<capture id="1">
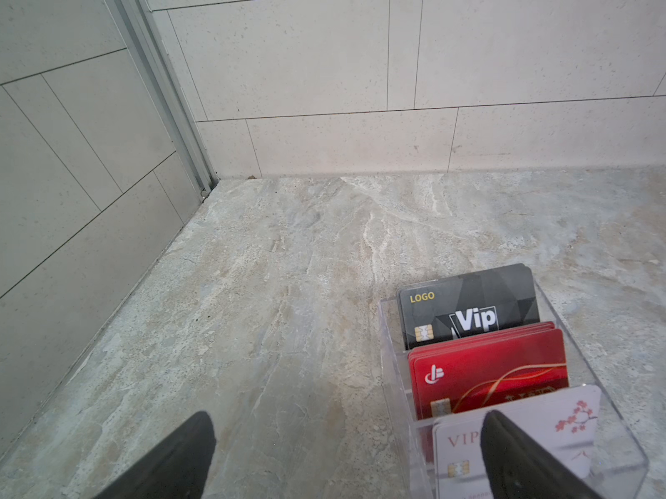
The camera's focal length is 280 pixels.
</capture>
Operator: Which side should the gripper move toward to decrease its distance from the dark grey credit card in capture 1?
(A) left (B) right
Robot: B
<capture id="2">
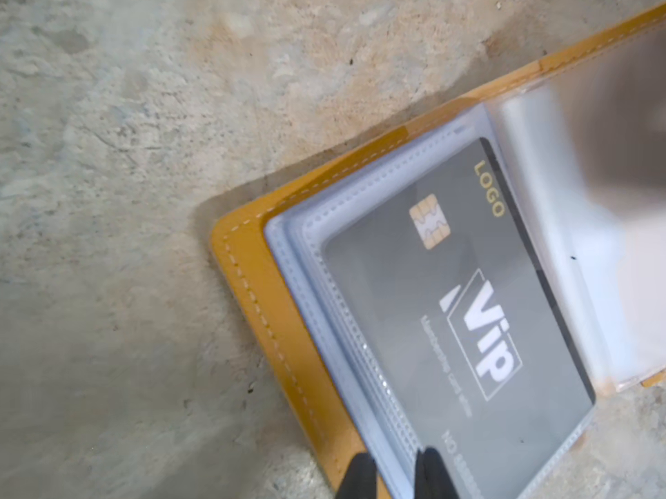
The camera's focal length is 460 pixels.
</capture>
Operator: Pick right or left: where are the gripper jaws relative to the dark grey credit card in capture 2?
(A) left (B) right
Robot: A
